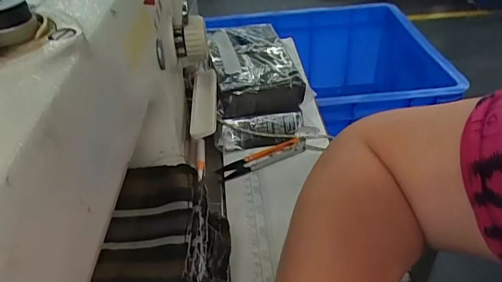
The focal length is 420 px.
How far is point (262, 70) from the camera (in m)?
0.47
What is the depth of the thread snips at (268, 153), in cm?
44.2
